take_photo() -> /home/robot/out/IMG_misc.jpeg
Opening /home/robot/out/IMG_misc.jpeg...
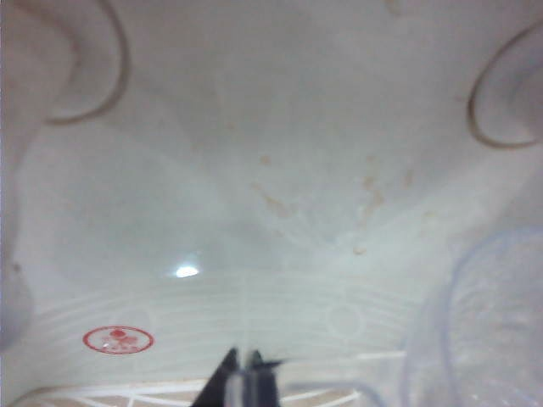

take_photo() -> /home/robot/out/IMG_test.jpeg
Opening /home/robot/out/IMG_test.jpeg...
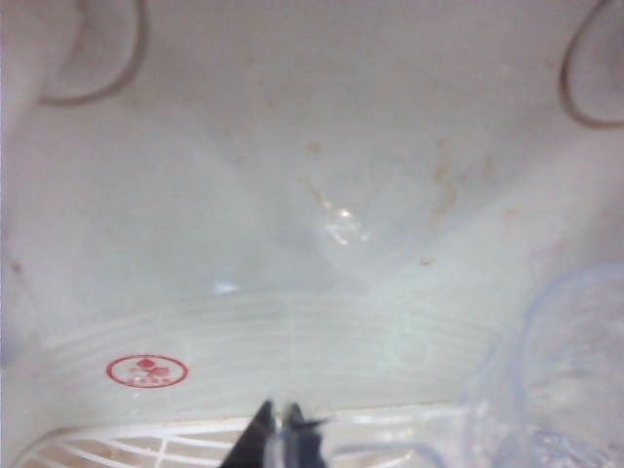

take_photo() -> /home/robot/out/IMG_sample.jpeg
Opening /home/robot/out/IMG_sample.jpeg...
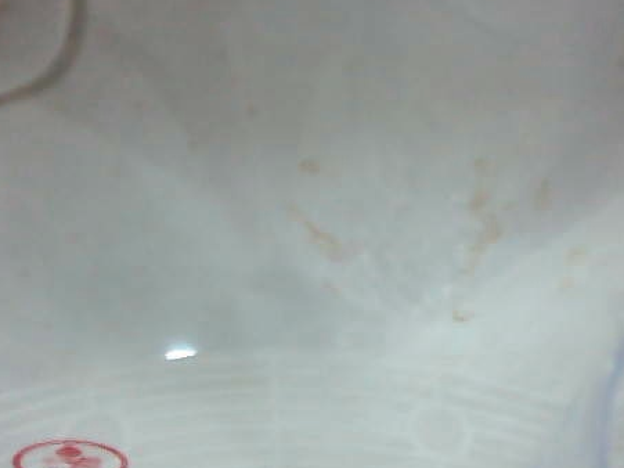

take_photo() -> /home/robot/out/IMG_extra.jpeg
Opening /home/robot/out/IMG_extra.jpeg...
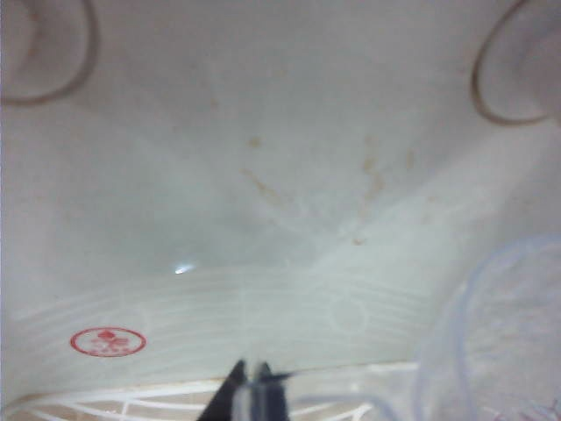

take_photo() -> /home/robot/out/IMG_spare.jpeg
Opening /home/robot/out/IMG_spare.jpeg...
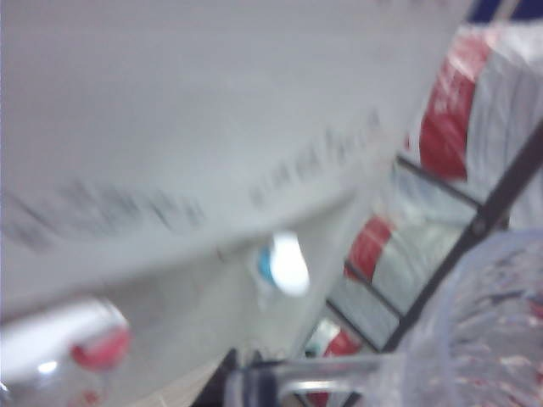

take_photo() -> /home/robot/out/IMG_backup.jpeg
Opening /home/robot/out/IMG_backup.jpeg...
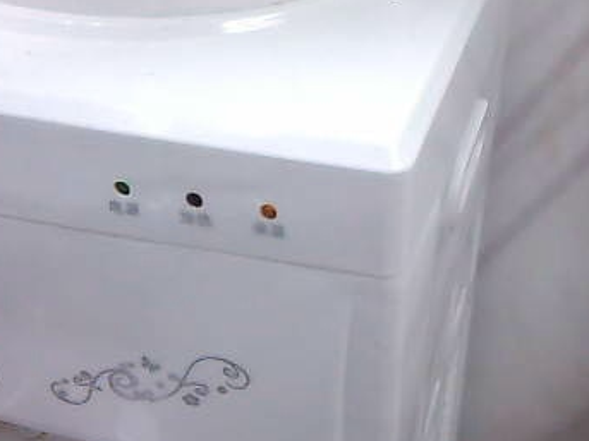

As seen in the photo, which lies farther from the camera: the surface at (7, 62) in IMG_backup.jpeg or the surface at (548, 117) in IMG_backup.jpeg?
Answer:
surface at (548, 117) in IMG_backup.jpeg
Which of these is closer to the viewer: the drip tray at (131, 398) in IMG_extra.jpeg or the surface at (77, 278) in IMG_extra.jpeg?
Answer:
surface at (77, 278) in IMG_extra.jpeg
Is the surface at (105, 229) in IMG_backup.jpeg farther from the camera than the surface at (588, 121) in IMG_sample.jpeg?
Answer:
yes
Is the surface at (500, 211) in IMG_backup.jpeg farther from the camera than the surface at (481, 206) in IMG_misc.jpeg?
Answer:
yes
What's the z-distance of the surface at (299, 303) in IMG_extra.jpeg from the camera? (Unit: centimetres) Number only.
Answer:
14.5
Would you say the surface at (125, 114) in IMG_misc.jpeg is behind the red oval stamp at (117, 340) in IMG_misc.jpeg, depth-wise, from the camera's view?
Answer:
no
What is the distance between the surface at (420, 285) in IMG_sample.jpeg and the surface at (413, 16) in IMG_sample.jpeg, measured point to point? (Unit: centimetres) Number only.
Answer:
5.2
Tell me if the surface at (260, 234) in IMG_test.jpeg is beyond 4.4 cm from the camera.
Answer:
yes
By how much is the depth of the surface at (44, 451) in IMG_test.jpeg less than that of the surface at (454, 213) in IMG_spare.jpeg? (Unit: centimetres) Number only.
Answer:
27.7
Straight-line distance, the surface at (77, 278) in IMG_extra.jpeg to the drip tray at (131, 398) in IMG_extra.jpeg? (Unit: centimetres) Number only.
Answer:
9.8
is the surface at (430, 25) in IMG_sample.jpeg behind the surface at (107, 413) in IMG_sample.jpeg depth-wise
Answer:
no
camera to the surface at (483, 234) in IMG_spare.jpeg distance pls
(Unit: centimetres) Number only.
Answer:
39.9
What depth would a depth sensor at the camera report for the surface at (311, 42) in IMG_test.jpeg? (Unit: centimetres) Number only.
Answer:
7.2
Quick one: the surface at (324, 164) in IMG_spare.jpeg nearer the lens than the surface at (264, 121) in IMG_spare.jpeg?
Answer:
no
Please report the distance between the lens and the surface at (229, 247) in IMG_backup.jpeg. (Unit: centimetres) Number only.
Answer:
25.0
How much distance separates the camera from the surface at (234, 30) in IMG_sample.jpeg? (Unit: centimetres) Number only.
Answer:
7.6
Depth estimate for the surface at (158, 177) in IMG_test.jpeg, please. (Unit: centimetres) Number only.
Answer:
9.0
